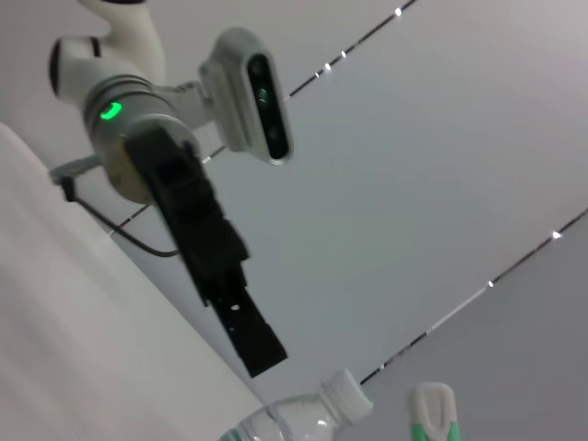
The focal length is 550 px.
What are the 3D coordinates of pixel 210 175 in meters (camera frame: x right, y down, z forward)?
(-0.123, -0.063, 0.764)

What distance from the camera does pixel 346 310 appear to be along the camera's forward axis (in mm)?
815

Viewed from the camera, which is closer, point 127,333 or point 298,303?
point 127,333

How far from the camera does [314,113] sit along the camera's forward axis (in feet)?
2.501

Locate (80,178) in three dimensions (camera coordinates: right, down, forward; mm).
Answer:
(-293, -57, 747)

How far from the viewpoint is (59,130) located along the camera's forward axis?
0.724 m

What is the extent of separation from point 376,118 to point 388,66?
0.234 ft

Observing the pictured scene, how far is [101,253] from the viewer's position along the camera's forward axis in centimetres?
66.8

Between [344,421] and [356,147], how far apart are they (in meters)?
0.484

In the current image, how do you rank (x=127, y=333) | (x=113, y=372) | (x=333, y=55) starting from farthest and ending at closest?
(x=333, y=55) > (x=127, y=333) > (x=113, y=372)

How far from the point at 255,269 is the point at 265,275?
0.015 m

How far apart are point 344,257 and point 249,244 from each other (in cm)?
13.9

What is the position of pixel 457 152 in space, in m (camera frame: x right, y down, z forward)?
(0.224, -0.099, 0.793)

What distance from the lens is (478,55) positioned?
0.773 meters

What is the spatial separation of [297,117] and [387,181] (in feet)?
0.513

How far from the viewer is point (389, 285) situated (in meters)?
0.815

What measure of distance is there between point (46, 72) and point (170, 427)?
464mm

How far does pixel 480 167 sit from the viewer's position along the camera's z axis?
0.800 m

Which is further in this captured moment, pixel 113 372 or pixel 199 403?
pixel 199 403

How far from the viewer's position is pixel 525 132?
2.620 ft

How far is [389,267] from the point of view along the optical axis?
2.659ft

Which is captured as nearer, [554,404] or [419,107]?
[554,404]

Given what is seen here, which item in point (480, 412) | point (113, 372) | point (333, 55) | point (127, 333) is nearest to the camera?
point (113, 372)
